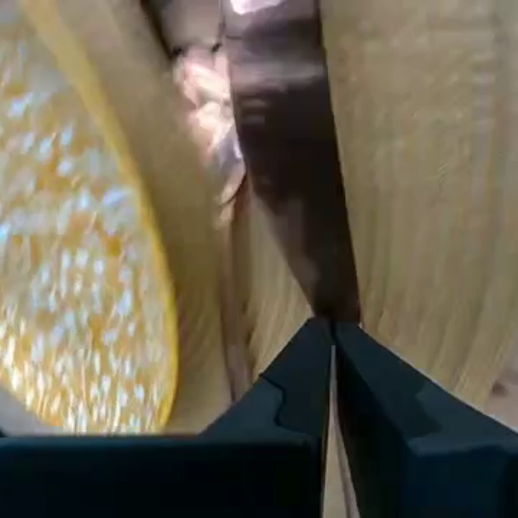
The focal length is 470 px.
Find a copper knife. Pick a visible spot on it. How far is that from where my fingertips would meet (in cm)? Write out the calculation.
Where the fingertips would meet: pixel (331, 340), depth: about 10.9 cm
Copper knife: pixel (281, 158), depth: about 10.3 cm
Ahead = object depth - fingertip depth = 10.3 - 10.9 = -0.6 cm
Right of the fingertips: about -1.2 cm
Down from the fingertips: about -4.1 cm
Distance = sqrt(ahead^2 + right^2 + down^2) = sqrt((-0.6)^2 + (-1.2)^2 + (-4.1)^2) = 4.3 cm
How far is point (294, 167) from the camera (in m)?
0.10
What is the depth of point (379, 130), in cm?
9.8
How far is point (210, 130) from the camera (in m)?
0.12
